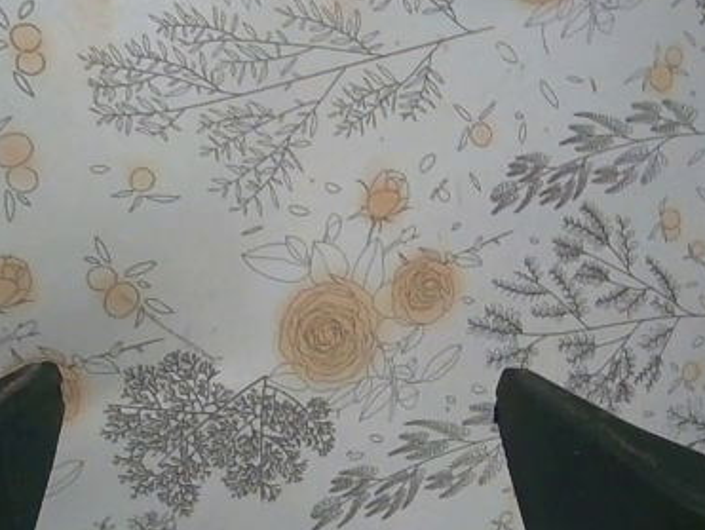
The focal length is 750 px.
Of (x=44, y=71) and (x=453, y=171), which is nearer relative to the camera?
(x=44, y=71)

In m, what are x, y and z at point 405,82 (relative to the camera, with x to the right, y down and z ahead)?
(0.019, -0.068, 0.286)

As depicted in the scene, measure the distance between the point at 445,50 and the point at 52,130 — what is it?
5.84 inches

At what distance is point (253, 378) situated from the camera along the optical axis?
0.889ft

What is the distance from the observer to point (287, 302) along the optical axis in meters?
0.27

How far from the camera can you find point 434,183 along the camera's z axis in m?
0.29

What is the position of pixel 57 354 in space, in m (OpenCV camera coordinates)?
(-0.100, 0.030, 0.245)

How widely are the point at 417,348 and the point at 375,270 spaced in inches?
1.41

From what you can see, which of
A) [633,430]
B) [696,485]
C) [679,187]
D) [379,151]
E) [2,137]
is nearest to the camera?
[696,485]

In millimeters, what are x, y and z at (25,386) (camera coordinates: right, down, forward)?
(-57, 21, 125)

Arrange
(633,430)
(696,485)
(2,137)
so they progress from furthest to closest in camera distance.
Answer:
(2,137)
(633,430)
(696,485)

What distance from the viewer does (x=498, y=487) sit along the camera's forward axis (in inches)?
12.29

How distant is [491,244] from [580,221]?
0.140 ft

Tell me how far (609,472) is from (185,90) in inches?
7.87

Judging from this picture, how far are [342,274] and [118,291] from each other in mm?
83

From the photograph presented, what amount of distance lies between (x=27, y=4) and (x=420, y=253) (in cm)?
16.4

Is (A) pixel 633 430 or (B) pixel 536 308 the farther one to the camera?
(B) pixel 536 308

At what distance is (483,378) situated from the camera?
12.05 inches

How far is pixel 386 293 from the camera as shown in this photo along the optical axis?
11.35 inches

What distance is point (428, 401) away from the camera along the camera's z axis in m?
0.30

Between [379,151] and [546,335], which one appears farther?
[546,335]

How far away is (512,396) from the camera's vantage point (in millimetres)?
146

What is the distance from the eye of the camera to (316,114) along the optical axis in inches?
10.78
